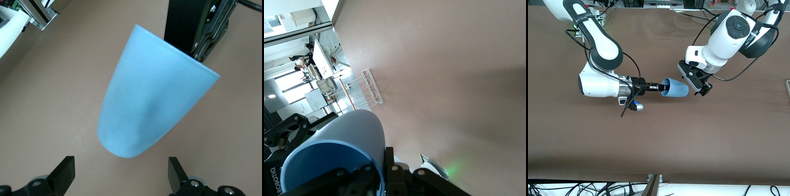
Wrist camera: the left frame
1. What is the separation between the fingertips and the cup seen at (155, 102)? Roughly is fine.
3 in
